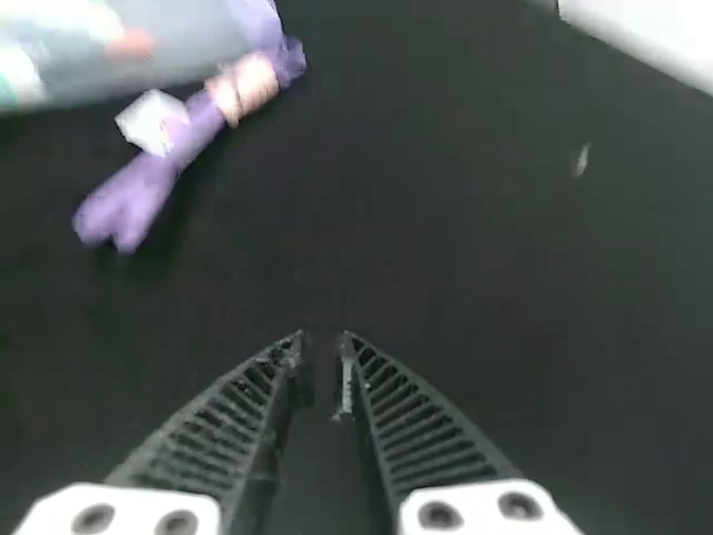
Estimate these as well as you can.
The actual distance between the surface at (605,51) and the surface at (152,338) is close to 40.7 centimetres.
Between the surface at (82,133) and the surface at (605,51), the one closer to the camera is the surface at (82,133).
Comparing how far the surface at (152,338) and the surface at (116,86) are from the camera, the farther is the surface at (116,86).
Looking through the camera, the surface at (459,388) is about 24.8 centimetres away.
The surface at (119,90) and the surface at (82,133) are 3.1 centimetres apart.
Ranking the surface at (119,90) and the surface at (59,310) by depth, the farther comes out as the surface at (119,90).
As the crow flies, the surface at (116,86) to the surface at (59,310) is 11.9 centimetres.
